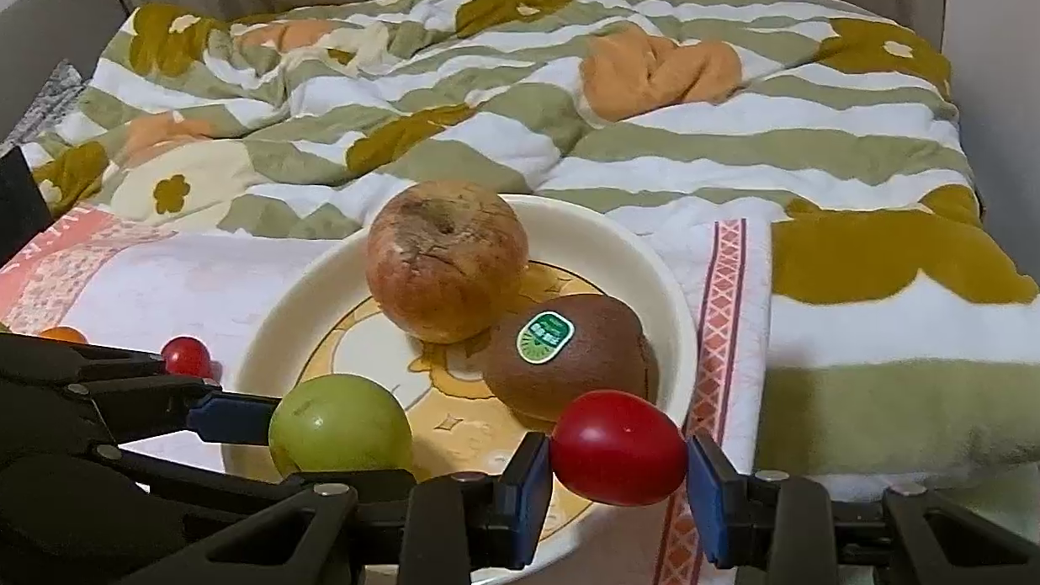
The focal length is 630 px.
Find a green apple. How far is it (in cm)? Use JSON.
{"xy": [340, 425], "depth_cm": 19.5}
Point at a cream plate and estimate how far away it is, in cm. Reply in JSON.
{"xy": [649, 279], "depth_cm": 26.7}
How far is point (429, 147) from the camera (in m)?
0.67
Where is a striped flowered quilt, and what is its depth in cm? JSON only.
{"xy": [606, 119], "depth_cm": 77.7}
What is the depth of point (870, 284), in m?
0.41
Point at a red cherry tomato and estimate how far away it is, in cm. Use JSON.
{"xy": [618, 448], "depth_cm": 13.3}
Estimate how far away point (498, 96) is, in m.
0.76
